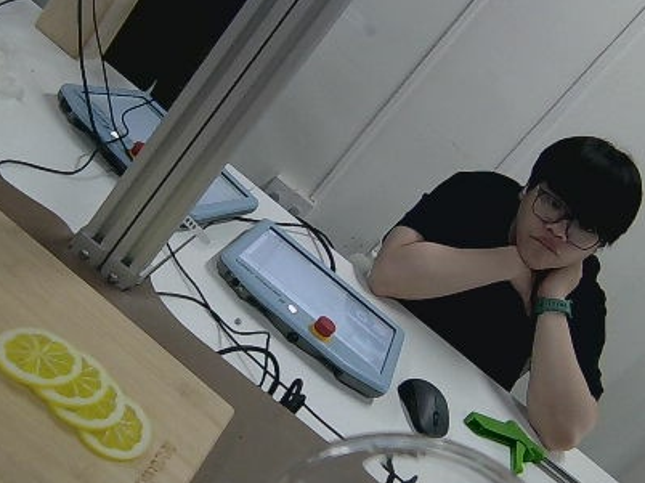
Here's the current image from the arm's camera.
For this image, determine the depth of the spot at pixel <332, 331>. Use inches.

39.5 in

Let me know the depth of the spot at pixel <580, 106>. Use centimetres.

238.9 cm

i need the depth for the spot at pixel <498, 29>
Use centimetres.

235.9 cm

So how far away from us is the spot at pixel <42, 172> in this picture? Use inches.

36.7 in

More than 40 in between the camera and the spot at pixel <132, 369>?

No

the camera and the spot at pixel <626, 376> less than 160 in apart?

Yes

